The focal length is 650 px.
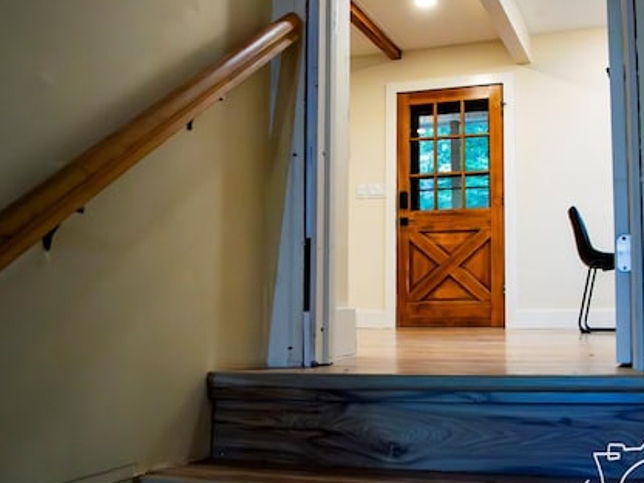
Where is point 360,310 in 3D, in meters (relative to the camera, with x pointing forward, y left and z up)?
(5.93, -0.36, -0.63)

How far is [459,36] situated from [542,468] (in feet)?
16.5

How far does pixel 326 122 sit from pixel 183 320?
70cm

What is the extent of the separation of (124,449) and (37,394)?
0.82 ft

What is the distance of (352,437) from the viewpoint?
139cm

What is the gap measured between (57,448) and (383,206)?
5.05 metres

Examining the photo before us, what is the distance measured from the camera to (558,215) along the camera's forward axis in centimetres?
542

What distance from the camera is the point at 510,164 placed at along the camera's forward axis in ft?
18.4

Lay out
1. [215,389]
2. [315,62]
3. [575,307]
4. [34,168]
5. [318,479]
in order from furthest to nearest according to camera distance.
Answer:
[575,307]
[315,62]
[215,389]
[318,479]
[34,168]

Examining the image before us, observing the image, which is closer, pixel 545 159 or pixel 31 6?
pixel 31 6

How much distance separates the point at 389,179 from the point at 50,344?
506 cm

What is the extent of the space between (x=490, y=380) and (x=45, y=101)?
0.96m

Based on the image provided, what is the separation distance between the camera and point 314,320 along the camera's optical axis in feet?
5.72

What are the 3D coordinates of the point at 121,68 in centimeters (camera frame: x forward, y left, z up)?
(128, 38, 33)

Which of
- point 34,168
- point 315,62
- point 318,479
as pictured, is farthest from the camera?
point 315,62

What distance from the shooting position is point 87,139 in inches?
46.4

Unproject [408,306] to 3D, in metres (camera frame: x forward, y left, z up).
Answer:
(5.85, -0.78, -0.59)

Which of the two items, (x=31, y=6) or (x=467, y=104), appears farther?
(x=467, y=104)

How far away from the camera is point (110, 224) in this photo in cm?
124

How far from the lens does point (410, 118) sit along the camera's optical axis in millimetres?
6020

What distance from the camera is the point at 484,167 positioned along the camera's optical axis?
5.74 metres

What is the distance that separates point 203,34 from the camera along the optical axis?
1.55m

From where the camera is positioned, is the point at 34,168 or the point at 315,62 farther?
the point at 315,62
